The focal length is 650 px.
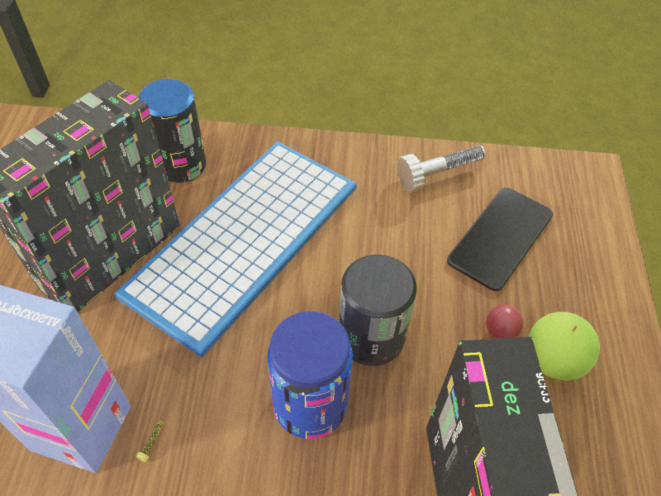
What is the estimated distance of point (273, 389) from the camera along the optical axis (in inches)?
23.56

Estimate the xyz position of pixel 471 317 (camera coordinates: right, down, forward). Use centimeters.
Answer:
(16.1, 7.9, 73.7)

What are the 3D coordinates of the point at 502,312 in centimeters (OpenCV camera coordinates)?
(18.5, 7.0, 69.6)

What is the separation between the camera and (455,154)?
2.770 feet

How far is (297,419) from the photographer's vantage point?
0.61m

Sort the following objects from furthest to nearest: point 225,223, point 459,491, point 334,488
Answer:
1. point 225,223
2. point 334,488
3. point 459,491

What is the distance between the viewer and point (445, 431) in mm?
570

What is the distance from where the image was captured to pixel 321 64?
233.6cm

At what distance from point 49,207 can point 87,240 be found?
74 millimetres

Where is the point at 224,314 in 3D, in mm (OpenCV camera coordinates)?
(-117, 73, 714)

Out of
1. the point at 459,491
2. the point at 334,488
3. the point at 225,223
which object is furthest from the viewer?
the point at 225,223

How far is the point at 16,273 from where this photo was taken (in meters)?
0.76

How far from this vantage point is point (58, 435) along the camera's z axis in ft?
1.79

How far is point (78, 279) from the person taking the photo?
0.70 meters

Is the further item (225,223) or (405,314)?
(225,223)

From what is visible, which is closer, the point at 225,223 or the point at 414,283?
the point at 414,283

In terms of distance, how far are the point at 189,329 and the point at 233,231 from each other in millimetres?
137

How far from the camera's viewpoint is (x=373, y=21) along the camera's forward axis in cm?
249.7

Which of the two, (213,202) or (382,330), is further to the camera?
(213,202)

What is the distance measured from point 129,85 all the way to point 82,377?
189.1 cm

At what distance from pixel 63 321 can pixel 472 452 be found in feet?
1.07

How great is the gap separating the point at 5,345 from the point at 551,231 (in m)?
0.62

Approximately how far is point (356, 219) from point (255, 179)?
0.458ft
